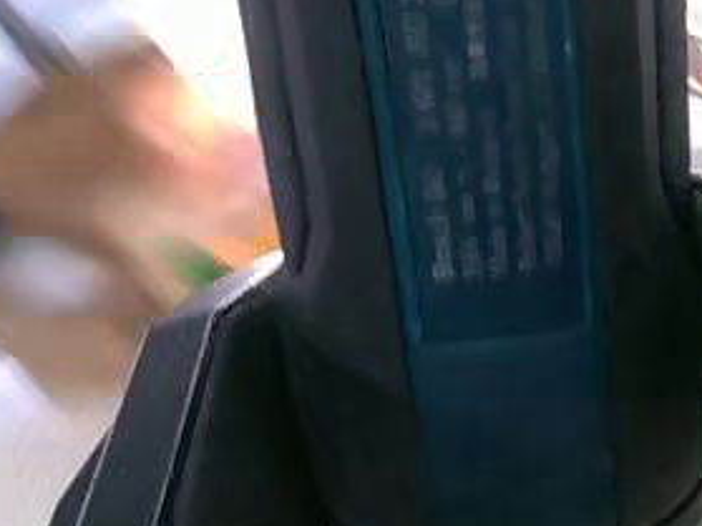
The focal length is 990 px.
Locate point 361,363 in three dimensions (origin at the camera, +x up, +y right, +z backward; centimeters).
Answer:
(-0.8, 0.1, -7.6)

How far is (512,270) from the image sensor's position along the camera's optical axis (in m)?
0.07

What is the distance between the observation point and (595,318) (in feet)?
0.23

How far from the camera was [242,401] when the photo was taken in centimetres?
7.7

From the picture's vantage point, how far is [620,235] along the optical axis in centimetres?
7.0

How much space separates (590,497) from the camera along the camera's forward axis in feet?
0.25

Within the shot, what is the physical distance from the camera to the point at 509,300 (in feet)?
0.23

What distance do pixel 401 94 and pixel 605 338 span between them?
0.078 feet

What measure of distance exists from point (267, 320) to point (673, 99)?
0.04m

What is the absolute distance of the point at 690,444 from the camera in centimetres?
7.9

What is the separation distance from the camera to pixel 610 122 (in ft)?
0.22

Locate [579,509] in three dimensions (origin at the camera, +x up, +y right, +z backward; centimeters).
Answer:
(-1.9, 1.8, -7.7)

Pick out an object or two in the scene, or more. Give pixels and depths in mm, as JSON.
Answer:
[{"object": "electric screwdriver", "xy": [469, 94], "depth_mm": 65}]

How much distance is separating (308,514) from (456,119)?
3.7 cm
